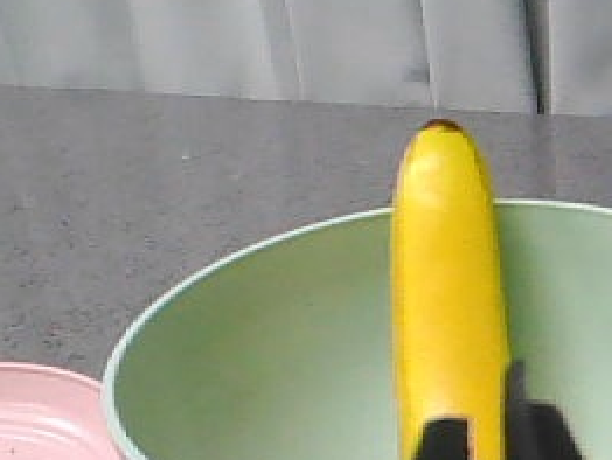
> I'm trying to figure out if the spot at pixel (131,377) or the spot at pixel (351,426) is closer to the camera. Which?
The spot at pixel (131,377)
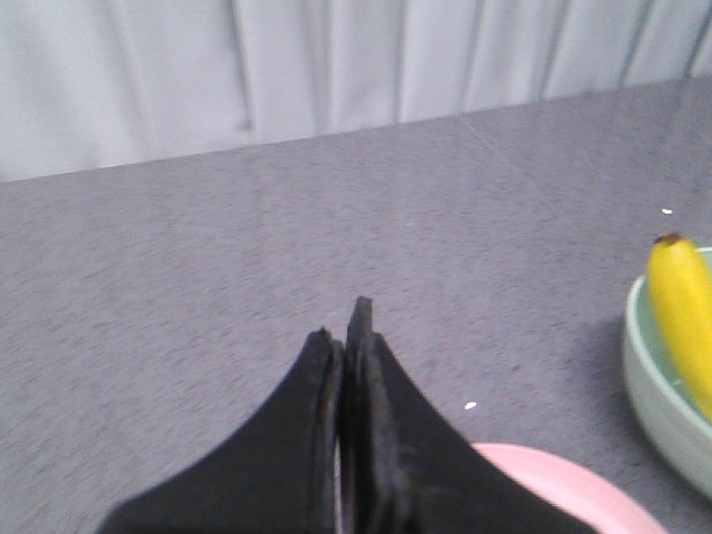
> I'm trying to figure out if the bowl @ (664,410) or the spot at pixel (309,410) is closer to the camera. Which?
The spot at pixel (309,410)
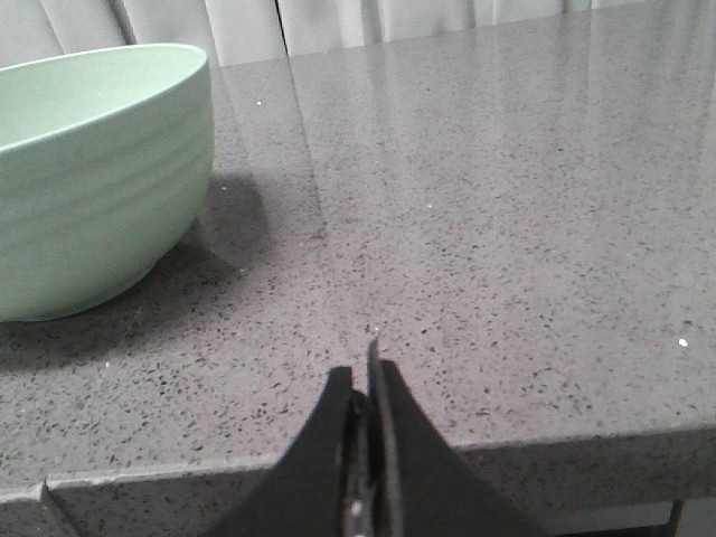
> I'm trying to figure out if the bowl @ (96,167) or the spot at pixel (410,423) is closer to the camera. Which?
The spot at pixel (410,423)
